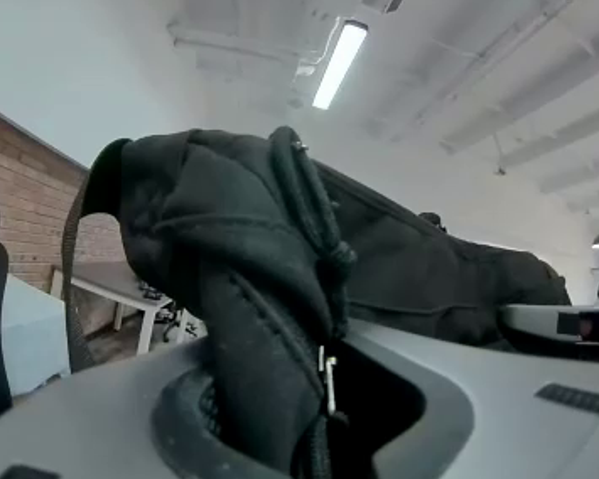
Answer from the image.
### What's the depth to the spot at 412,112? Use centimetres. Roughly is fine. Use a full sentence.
Looking through the camera, the spot at 412,112 is about 273 cm away.

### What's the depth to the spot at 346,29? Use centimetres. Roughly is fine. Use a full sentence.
Looking through the camera, the spot at 346,29 is about 136 cm away.

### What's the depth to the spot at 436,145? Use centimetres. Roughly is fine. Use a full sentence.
Looking through the camera, the spot at 436,145 is about 340 cm away.

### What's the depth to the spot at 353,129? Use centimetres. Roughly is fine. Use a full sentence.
Looking through the camera, the spot at 353,129 is about 333 cm away.

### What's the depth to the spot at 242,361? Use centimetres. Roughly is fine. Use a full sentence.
Looking through the camera, the spot at 242,361 is about 8 cm away.

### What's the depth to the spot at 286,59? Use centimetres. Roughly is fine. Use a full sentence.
Looking through the camera, the spot at 286,59 is about 165 cm away.

